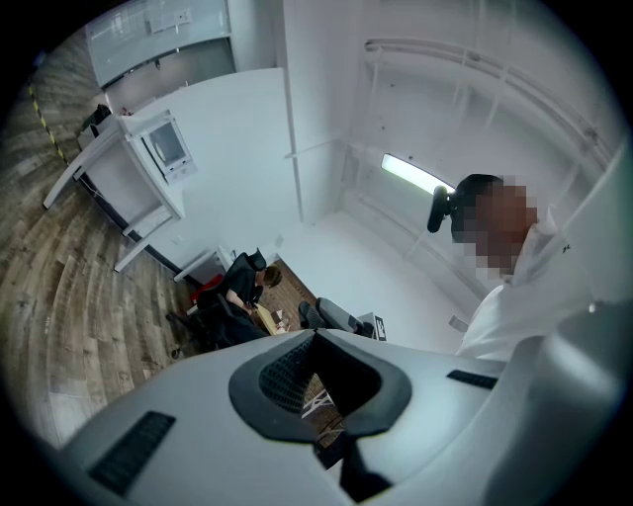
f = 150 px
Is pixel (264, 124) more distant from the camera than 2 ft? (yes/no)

Yes

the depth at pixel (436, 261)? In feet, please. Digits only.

7.1

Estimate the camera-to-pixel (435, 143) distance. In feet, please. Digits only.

4.6

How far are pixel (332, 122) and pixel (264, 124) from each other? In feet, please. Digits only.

3.3

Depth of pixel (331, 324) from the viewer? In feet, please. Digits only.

0.7

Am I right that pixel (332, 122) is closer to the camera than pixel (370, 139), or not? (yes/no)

Yes

